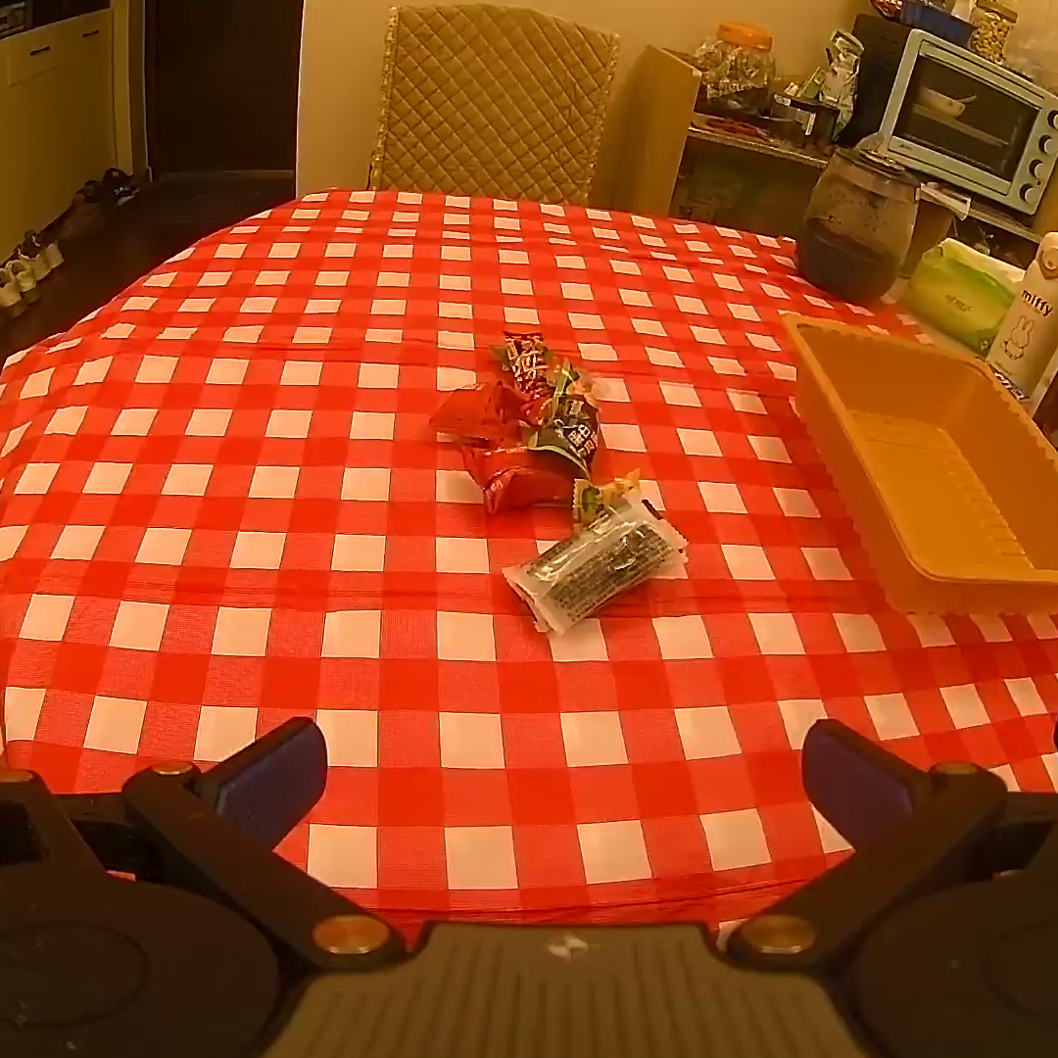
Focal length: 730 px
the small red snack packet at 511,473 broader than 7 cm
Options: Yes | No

No

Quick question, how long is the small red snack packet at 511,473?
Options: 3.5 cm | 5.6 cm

5.6 cm

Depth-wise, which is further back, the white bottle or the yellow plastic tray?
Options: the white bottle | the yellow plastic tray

the white bottle

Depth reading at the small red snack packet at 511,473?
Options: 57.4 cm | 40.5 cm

40.5 cm

